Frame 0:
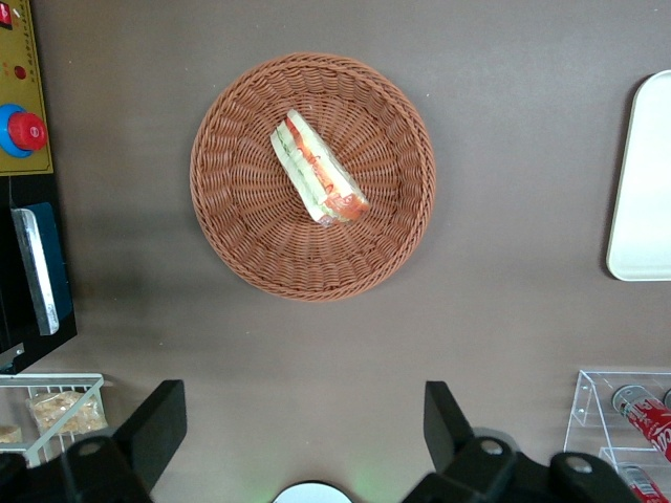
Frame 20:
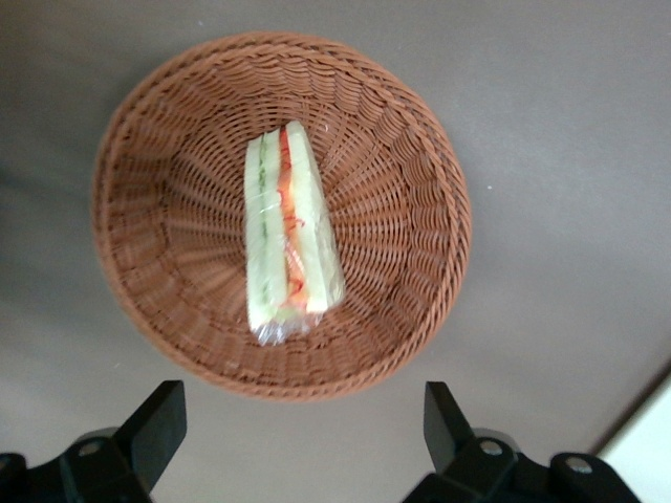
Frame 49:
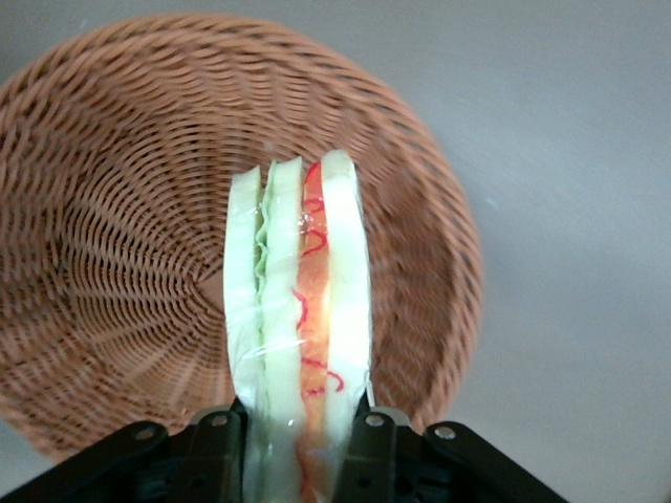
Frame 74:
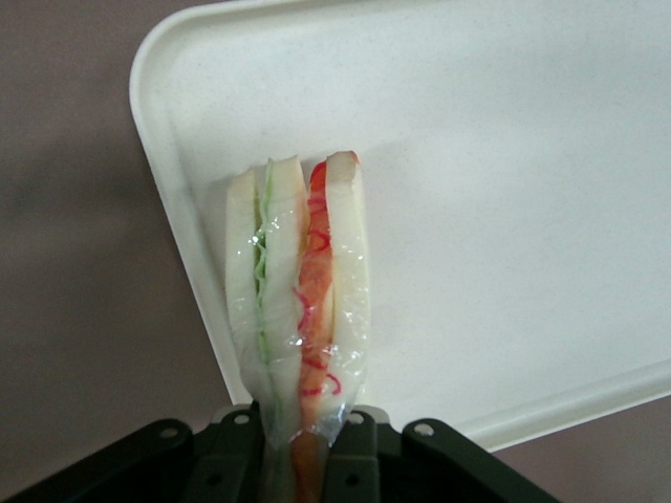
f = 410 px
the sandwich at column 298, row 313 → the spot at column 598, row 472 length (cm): 32.7
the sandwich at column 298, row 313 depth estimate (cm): 11.4
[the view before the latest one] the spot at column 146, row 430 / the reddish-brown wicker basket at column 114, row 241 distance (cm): 17.6
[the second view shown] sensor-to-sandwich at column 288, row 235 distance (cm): 26.3
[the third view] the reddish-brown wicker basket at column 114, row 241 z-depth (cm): 25.2
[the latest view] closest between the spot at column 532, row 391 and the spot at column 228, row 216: spot at column 228, row 216
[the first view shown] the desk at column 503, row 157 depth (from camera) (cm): 51.9
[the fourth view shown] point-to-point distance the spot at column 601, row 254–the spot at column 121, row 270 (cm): 26.3
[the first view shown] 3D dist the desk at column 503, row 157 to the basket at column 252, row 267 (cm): 35.3
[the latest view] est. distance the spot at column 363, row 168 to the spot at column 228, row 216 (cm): 8.2
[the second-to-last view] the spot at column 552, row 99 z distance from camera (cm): 24.4
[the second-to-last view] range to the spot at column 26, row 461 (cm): 30.9
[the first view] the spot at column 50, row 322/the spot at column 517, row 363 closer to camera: spot at column 50, row 322
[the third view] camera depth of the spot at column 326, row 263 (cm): 12.2
